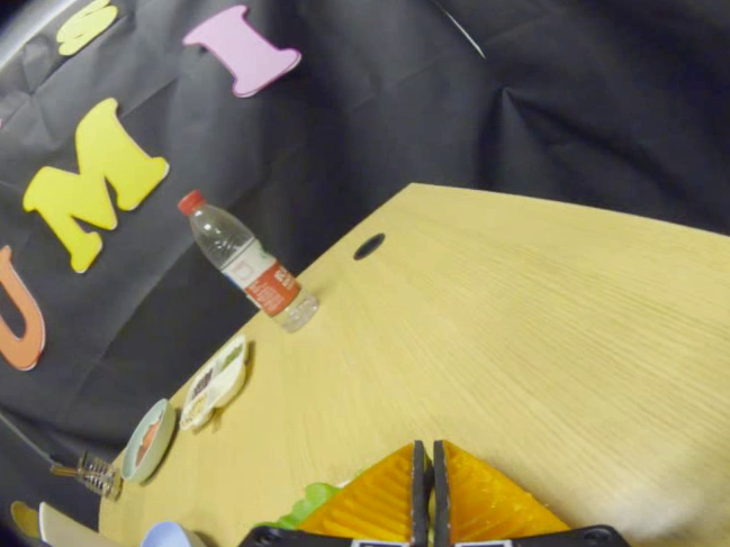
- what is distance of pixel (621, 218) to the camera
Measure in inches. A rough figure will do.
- The depth is 8in.
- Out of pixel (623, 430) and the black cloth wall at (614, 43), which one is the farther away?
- Farther: the black cloth wall at (614, 43)
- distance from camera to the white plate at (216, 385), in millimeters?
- About 475mm.
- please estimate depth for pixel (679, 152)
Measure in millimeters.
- 420mm.
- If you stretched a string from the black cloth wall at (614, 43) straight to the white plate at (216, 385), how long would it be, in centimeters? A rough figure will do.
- It comes to 88cm.
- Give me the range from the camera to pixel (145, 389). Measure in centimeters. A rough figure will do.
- Close to 77cm.
